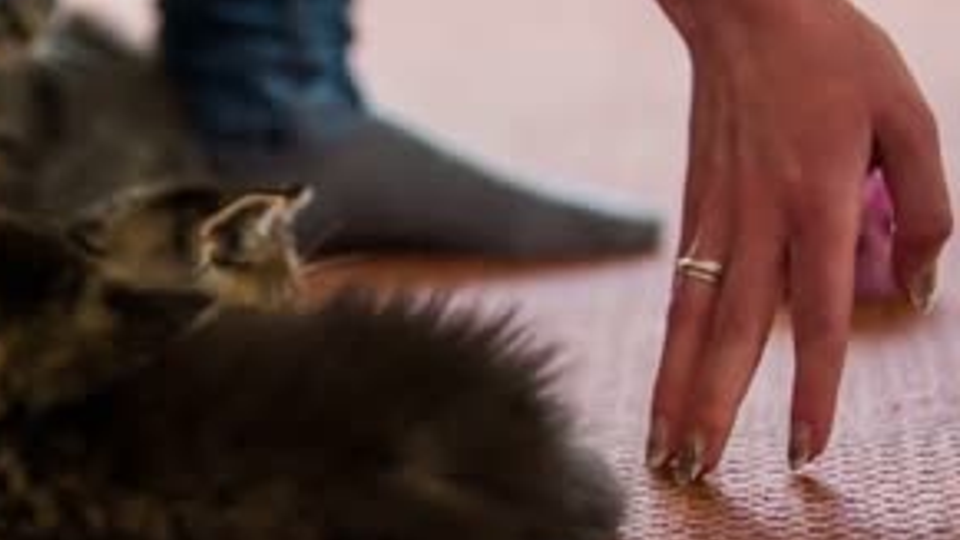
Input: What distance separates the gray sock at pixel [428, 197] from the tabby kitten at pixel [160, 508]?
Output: 1.9 ft
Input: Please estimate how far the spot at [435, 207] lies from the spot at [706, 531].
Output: 1.6 ft
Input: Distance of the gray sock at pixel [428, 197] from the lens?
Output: 5.3 ft
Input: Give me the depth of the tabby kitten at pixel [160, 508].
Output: 3.5 ft
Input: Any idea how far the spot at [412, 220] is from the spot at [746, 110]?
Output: 1.7 ft
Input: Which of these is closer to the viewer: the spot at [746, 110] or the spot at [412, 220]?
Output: the spot at [746, 110]
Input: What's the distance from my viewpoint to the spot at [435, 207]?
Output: 5.3 ft
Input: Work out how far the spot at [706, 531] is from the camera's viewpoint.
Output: 3.8 ft
